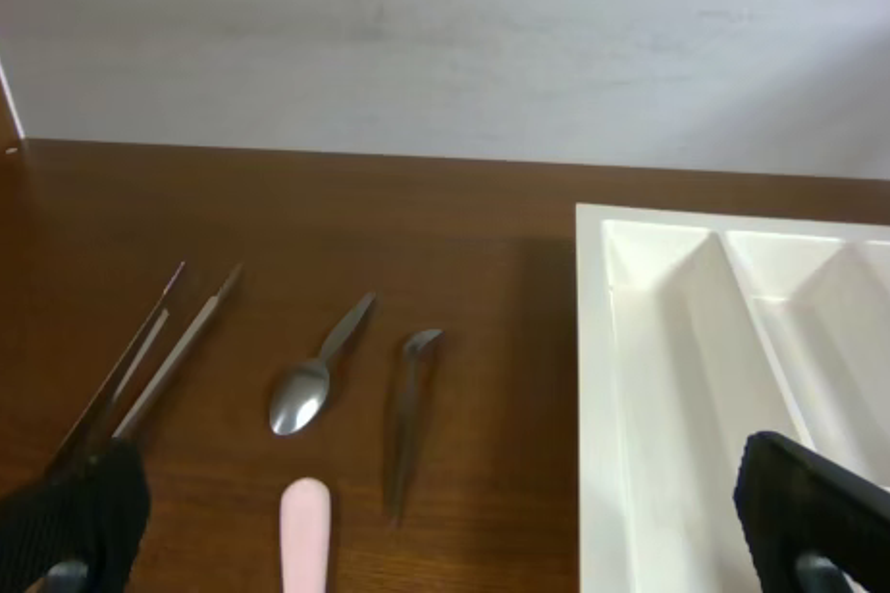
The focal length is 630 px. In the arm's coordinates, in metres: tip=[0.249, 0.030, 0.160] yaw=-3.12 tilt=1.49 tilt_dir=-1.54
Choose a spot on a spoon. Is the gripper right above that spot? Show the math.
Spoon: at (301, 393)
Where the gripper would land: below the image
Error right in the image ≈ -0.077 m
Error up in the image ≈ 0.183 m
Image right, in the arm's axes = (cos(yaw), sin(yaw)) = (cos(-3.12), sin(-3.12)) = (-1.000, -0.022)
Image up, in the arm's axes = (-sin(yaw), cos(yaw)) = (0.022, -1.000)
Move = error right × image right + error up × image up = -0.077 × (-1.000, -0.022) + 0.183 × (0.022, -1.000) = (0.081, -0.181) m
Target = tip + move = (0.249, 0.030) + (0.081, -0.181) = (0.330, -0.151) m
Length of the move = √(0.081² + (-0.181)²) = 0.198 m
Lined up (within 0.02 m)? 0.198 ≥ 0.02, so no
